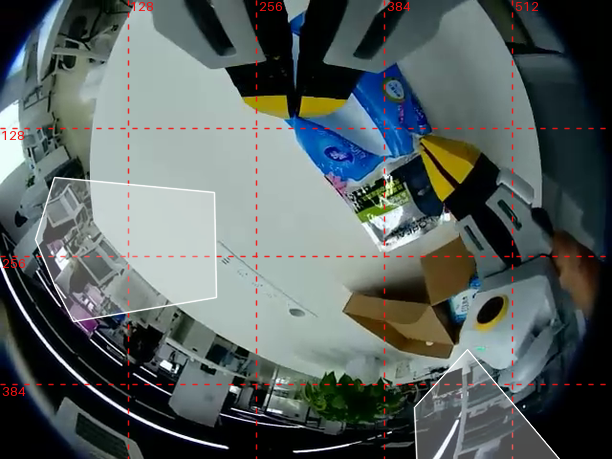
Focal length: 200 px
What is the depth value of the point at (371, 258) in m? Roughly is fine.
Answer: 0.30 m
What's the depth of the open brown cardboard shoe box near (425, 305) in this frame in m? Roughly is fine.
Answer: 0.21 m
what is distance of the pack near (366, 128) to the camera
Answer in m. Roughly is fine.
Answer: 0.12 m
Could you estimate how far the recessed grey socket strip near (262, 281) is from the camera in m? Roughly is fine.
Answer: 0.40 m
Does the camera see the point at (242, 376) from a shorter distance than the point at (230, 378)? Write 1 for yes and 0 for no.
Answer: 1
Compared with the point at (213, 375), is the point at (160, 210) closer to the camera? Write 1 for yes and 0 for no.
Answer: 1
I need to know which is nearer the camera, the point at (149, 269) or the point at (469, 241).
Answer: the point at (469, 241)
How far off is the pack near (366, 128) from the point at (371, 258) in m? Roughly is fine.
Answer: 0.23 m
